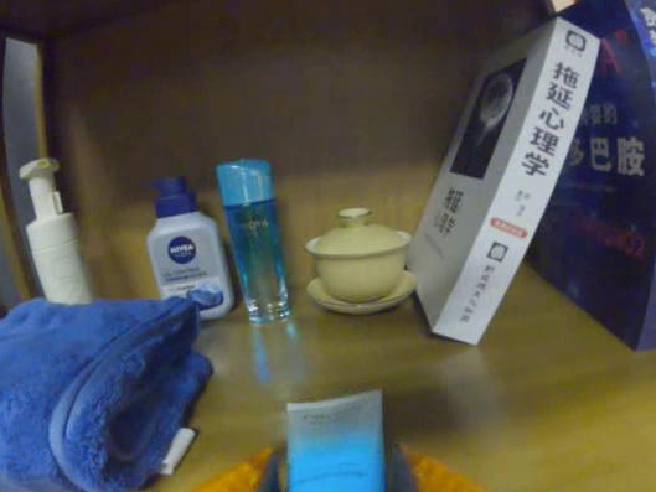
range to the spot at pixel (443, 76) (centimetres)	35.5
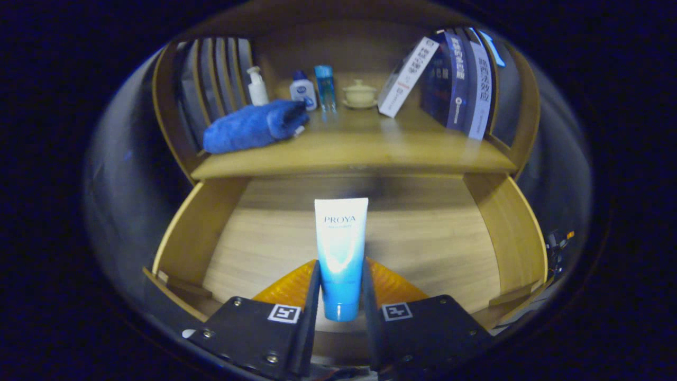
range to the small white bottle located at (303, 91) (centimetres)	33.8
